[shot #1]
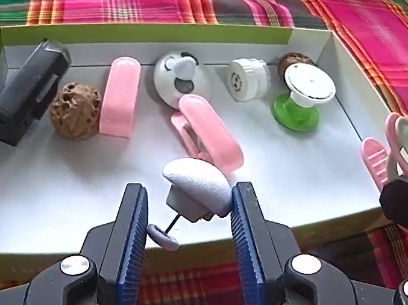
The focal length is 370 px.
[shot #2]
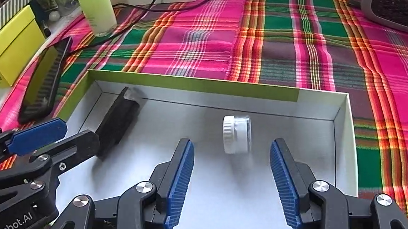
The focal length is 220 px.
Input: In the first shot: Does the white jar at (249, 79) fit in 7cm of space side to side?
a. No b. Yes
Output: b
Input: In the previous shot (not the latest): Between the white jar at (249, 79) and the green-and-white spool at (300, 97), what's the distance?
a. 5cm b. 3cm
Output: b
